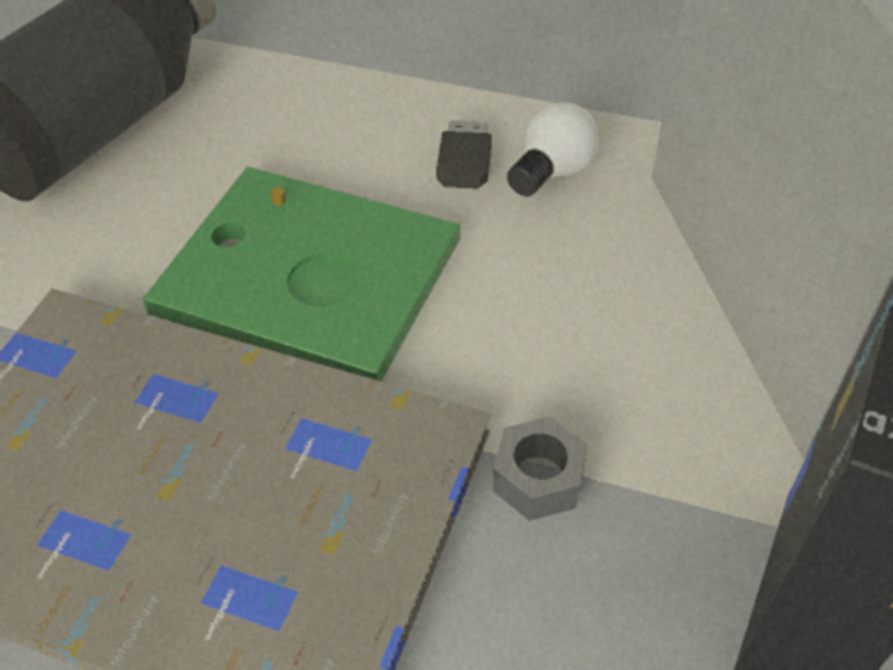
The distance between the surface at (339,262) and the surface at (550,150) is 11 cm.
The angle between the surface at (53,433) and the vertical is 90 degrees.
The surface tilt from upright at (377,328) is 90 degrees.
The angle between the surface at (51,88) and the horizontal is 47 degrees.
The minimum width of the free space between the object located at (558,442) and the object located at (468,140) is 15 cm.
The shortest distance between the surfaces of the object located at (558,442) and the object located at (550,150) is 13 cm.
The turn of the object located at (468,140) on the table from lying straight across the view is 84 degrees.
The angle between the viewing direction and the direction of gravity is 39 degrees.
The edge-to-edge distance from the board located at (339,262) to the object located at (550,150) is 3 cm.
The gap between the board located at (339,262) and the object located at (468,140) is 3 cm.
